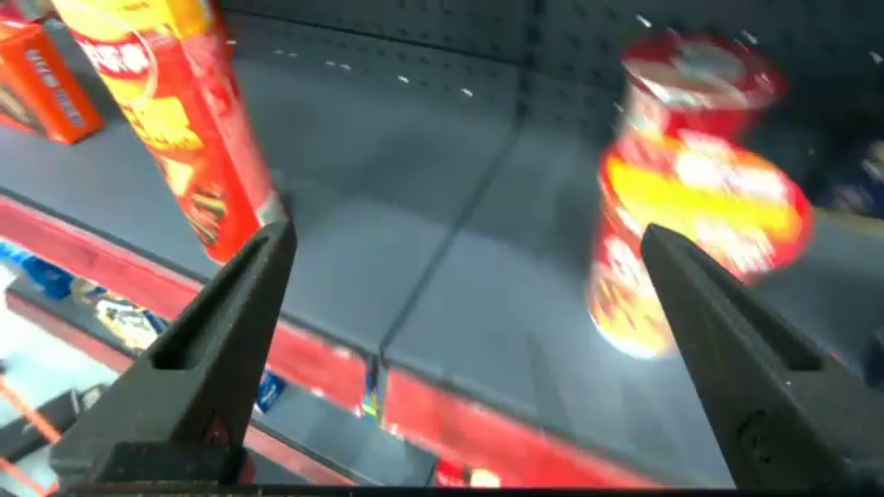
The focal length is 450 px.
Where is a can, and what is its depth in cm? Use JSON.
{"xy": [181, 131], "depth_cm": 25.5}
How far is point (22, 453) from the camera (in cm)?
125.6
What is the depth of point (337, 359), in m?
0.300
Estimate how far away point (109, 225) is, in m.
0.378
